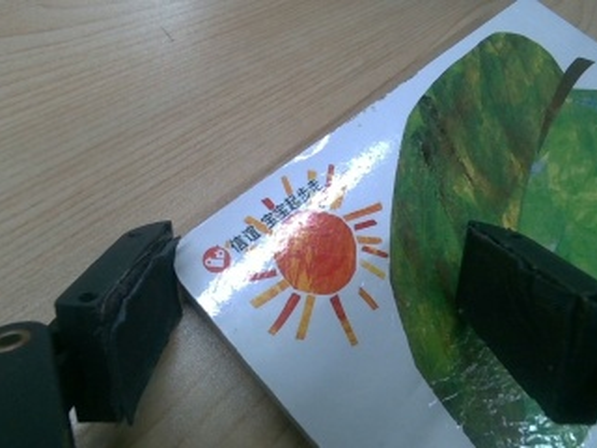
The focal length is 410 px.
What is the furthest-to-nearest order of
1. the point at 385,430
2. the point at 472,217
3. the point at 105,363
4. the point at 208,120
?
the point at 208,120 > the point at 472,217 > the point at 385,430 > the point at 105,363

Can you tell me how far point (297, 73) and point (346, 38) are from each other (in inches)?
1.21

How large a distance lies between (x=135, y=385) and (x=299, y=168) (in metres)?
0.074

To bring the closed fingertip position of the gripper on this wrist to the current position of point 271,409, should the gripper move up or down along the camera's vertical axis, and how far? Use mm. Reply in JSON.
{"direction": "down", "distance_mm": 39}

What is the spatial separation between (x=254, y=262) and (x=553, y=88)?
0.405ft

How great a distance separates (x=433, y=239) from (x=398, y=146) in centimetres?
2.9

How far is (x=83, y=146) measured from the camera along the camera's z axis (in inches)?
4.58

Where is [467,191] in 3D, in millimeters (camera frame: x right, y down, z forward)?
(46, -9, 113)

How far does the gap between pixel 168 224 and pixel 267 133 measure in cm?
5.6

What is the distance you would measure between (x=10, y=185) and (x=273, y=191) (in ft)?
0.240

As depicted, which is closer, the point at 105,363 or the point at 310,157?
the point at 105,363

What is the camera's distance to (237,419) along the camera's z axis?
9.5 centimetres

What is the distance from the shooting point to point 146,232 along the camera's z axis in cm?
8.5

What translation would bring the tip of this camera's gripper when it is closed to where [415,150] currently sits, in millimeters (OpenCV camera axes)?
(29, -27, 3)

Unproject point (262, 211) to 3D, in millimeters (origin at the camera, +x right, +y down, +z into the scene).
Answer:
(-10, -3, 112)

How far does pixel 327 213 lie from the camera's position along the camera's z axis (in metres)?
0.115

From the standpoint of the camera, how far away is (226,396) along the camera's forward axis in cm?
9.7

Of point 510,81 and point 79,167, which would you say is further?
point 510,81

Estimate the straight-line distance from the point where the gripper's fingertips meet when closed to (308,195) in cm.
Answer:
1.5

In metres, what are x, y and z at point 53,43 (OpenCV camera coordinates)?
(-0.083, -0.061, 0.130)

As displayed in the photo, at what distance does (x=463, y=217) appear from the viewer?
0.352 ft

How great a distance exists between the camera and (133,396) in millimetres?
67

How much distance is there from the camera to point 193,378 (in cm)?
9.7

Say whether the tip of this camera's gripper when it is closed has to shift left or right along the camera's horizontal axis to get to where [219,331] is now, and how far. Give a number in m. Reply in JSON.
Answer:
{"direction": "left", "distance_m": 0.023}

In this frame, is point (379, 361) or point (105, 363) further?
point (379, 361)

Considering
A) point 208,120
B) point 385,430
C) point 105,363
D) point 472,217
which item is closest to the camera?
point 105,363

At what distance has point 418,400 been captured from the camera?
88mm
